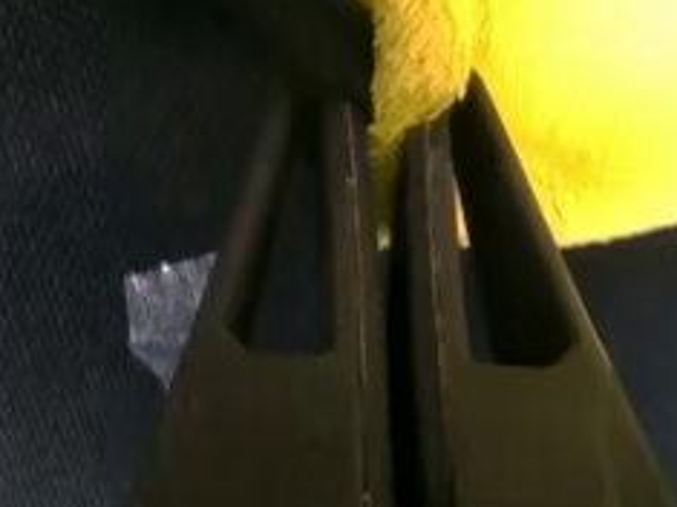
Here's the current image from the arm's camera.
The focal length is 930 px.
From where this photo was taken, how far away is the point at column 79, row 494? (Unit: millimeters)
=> 149 millimeters
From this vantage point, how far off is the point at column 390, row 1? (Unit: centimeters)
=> 11.2 centimeters
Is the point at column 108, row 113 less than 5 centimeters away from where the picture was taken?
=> no
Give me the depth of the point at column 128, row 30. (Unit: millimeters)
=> 122 millimeters
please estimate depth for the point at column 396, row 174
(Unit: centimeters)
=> 11.1 centimeters
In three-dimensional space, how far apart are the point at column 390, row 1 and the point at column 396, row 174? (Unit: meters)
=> 0.021 meters
